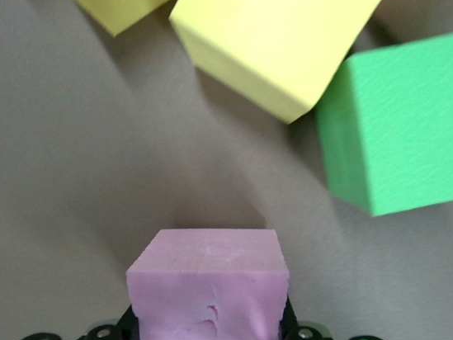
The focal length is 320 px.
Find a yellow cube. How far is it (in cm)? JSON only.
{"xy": [276, 46], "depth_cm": 11.5}
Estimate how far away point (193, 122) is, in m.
0.179
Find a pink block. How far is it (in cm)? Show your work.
Position in the image: (208, 289)
Edge pixels: (133, 309), (283, 309)
Span in pixels = 283 - 133 = 150 px
Physical span ≈ 5.9 cm
Depth = focal length × physical span / span in pixels = 320 × 5.9 / 150 = 12.6 cm
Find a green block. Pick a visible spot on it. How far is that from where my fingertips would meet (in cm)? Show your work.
Where the fingertips would meet: at (213, 315), depth ≈ 16.4 cm
Green block: at (406, 111), depth ≈ 11.7 cm
Forward = object depth - fingertip depth = 11.7 - 16.4 = -4.7 cm
Right of the fingertips ≈ 7.4 cm
Down from the fingertips ≈ -9.3 cm
Straight-line distance = √(forward² + right² + down²) = √((-4.7)² + 7.4² + (-9.3)²) = 12.8 cm
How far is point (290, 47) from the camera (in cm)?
11.5
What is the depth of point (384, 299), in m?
0.193
